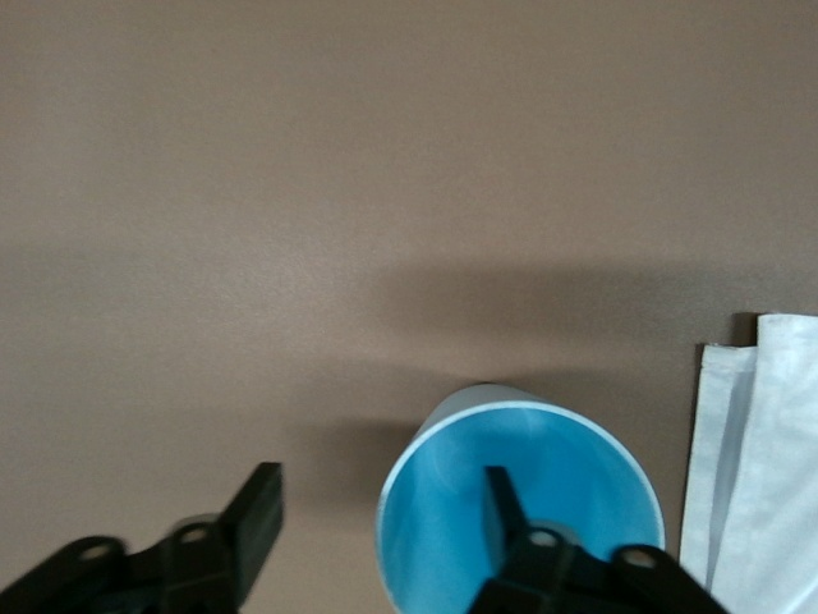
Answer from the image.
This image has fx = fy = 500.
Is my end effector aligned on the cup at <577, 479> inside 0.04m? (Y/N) N
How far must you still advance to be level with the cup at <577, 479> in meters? ~0.019m
